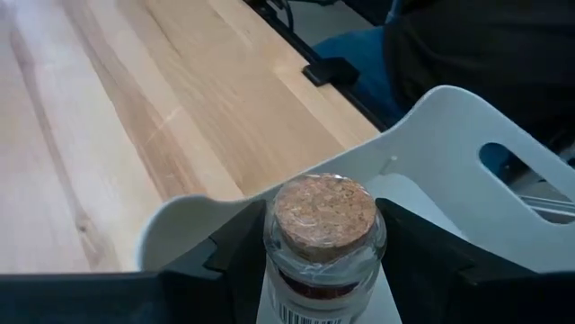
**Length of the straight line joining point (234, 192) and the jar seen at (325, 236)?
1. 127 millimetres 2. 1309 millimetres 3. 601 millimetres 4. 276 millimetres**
1.

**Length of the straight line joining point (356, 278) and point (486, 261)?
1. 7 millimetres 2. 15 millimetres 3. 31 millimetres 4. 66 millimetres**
3.

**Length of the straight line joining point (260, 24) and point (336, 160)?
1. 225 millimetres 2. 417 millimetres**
1.

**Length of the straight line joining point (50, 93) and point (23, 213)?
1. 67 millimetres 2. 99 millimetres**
2.

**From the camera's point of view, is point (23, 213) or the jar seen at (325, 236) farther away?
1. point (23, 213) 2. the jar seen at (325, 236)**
1.

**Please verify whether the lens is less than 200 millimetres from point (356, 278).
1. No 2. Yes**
2.

